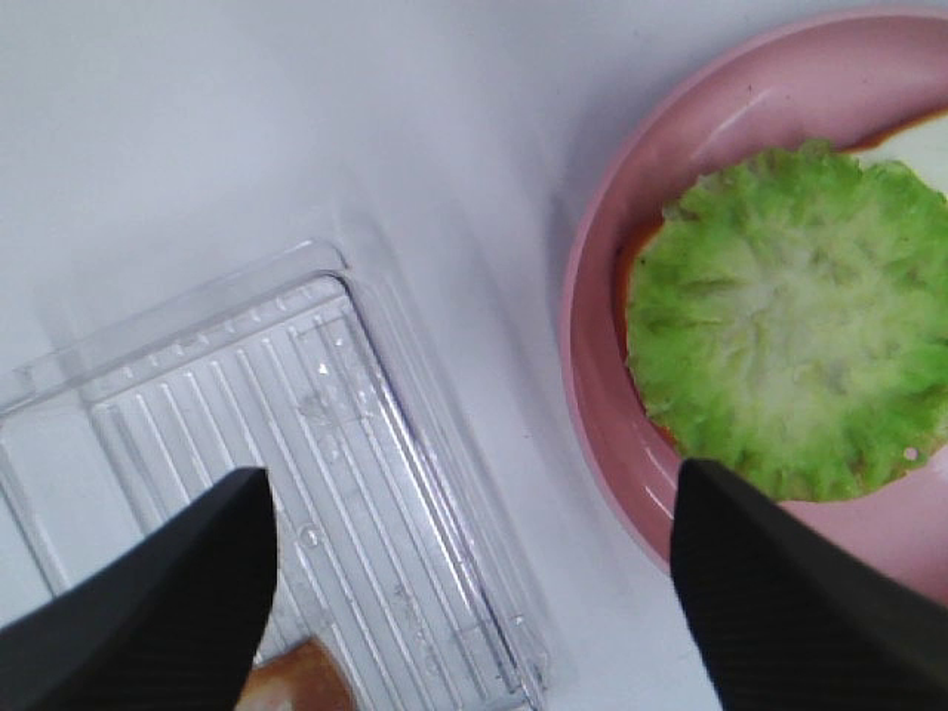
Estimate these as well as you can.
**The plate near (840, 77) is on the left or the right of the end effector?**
From what I can see, right.

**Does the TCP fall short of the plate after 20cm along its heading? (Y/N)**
N

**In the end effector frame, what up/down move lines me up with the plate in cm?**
The plate is 6.1cm up.

